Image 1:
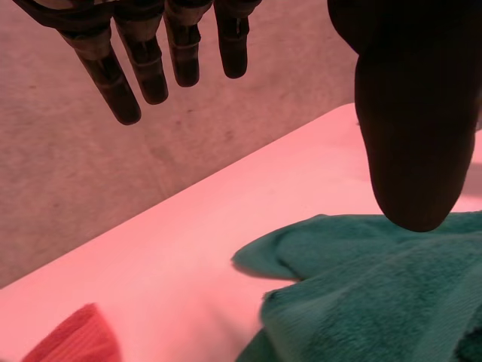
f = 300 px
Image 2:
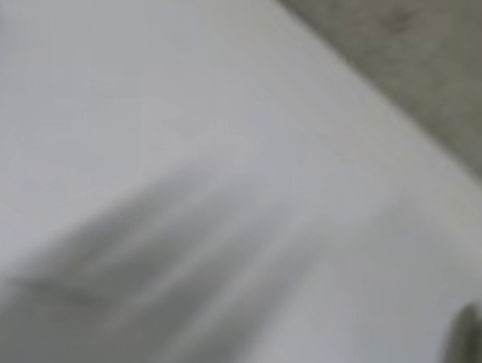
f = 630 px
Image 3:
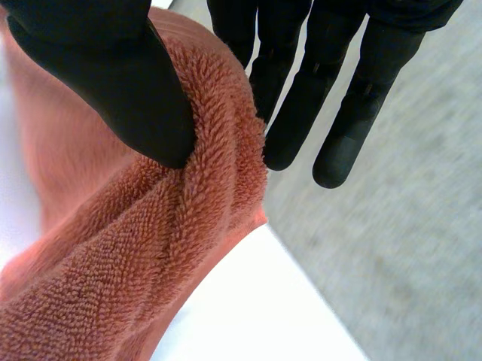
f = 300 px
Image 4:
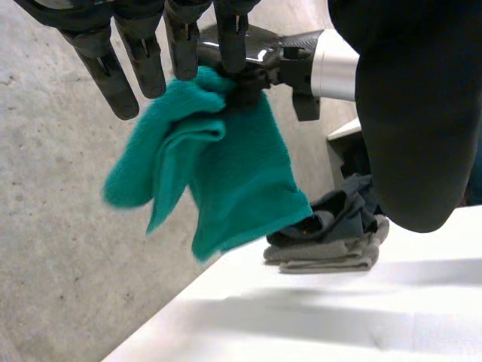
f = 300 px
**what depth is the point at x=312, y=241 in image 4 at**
approximately 0.606 metres

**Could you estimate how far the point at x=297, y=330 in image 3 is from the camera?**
approximately 0.536 metres

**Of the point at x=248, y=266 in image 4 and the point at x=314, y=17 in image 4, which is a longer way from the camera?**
the point at x=314, y=17 in image 4

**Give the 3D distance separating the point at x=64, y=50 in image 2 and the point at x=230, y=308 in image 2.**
approximately 0.188 metres

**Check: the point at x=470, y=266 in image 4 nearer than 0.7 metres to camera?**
yes

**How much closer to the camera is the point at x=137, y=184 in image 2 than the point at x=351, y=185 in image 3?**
0.311 metres

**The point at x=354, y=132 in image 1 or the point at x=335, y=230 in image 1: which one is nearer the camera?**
the point at x=335, y=230 in image 1

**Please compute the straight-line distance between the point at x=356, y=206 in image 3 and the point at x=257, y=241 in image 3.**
approximately 0.229 metres

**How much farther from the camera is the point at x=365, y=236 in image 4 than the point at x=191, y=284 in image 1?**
0.202 metres

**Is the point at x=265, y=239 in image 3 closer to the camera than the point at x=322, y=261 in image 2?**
no

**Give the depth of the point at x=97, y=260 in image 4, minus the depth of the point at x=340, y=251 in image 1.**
0.311 metres

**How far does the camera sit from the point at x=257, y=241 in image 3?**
approximately 0.664 metres

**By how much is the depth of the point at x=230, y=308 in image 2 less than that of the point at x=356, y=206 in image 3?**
0.330 metres

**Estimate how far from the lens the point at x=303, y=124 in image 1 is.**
approximately 0.894 metres

